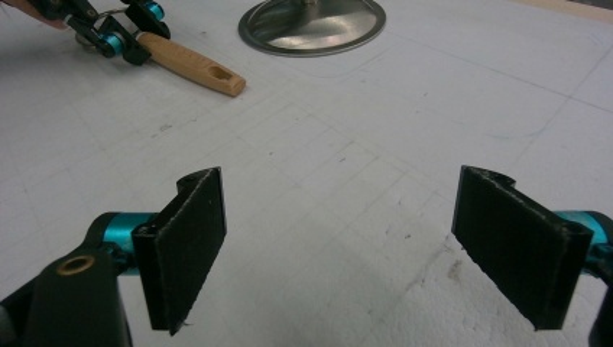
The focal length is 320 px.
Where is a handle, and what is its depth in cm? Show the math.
Location: (175, 57)
Endpoints: (184, 77), (196, 52)
Apparent size = √((196 − 184)² + (77 − 52)²) = 28 px
Physical size ≈ 2.2 cm
Distance = focal length × physical size / apparent size = 320 × 2.2 / 28 = 25.1 cm
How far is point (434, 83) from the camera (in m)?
0.23
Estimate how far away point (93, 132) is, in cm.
22.5
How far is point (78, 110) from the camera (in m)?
0.24
